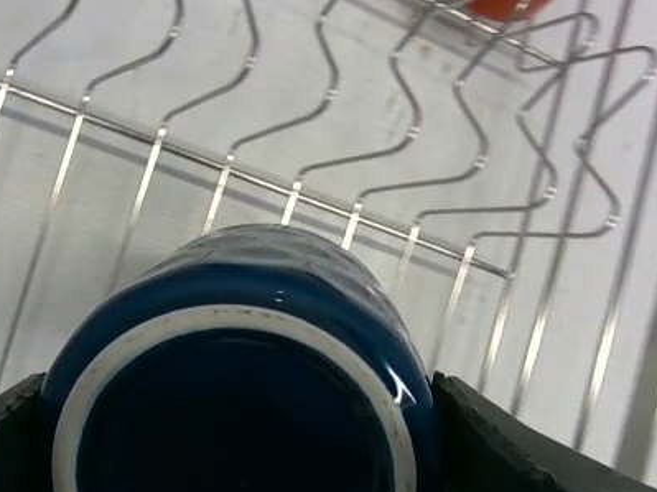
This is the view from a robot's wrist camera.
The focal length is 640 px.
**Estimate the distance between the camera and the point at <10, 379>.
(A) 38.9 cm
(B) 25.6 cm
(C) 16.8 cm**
B

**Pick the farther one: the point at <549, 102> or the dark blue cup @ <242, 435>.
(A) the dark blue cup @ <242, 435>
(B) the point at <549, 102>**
B

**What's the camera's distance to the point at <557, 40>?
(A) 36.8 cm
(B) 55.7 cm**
A

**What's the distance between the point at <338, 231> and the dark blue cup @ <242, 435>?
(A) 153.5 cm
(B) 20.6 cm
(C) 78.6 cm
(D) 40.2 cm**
B

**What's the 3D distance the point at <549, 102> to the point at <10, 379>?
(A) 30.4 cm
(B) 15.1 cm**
A

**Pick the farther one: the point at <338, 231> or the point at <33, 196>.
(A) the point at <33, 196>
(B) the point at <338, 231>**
B

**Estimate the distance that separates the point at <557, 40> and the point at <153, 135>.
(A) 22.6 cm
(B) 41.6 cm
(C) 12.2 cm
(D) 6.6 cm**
A

